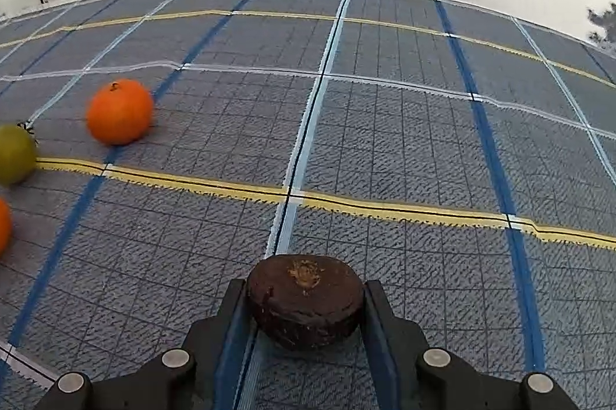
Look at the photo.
**Would a person carrying the plaid cloth at pixel [424, 130] over to the dark brown fruit at pixel [304, 300] have to move it toward the right or the left side of the photo?**
left

**Which way, closer to the camera or farther from it, must the plaid cloth at pixel [424, 130] be carried to arrive at the dark brown fruit at pixel [304, 300]?**
closer

**Which vertical direction in the frame gets the plaid cloth at pixel [424, 130] over to the dark brown fruit at pixel [304, 300]?**
down

**Is the dark brown fruit at pixel [304, 300] narrow enough to fit between fingers that open to 2 cm?**
No

